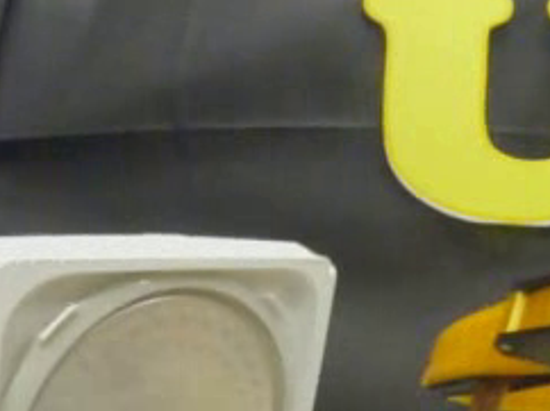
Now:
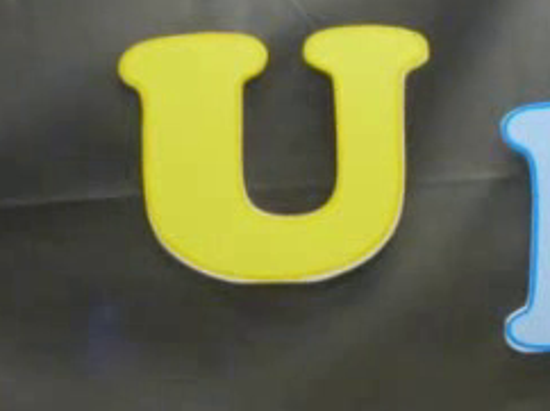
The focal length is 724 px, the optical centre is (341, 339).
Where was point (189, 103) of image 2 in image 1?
[435, 43]
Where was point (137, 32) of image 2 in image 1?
out of view
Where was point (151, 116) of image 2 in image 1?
[394, 52]
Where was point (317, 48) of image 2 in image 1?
out of view
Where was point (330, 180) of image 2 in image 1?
out of view
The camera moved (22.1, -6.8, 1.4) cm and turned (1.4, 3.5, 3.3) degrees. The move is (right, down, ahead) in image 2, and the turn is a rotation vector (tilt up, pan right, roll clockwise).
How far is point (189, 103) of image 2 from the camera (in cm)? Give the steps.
In image 1: (435, 43)
Lens distortion: too large to triangulate
Estimated depth ≈ 80.3 cm
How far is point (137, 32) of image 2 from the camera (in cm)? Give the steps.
In image 1: out of view, so can't triangulate
Estimated depth ≈ 80.3 cm
